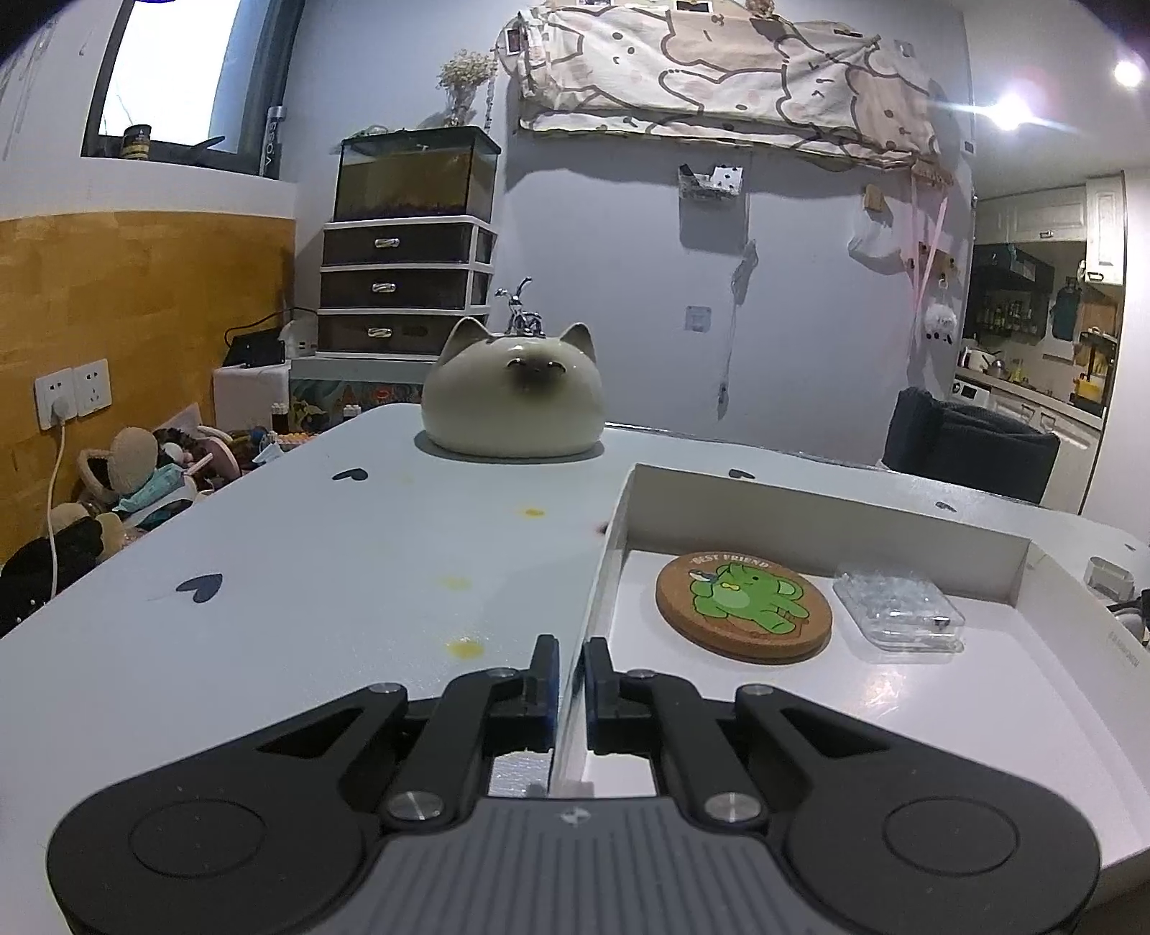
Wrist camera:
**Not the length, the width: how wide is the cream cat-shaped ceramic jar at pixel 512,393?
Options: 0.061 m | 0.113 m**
0.113 m

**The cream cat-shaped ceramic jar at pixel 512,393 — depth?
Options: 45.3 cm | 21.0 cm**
45.3 cm

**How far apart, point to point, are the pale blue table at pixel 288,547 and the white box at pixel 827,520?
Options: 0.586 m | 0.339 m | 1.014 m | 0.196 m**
0.339 m

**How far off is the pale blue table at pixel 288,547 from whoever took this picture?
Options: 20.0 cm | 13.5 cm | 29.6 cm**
29.6 cm

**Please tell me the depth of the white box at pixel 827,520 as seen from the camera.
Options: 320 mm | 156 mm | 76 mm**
320 mm

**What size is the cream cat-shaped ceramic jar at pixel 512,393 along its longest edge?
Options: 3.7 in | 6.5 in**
6.5 in

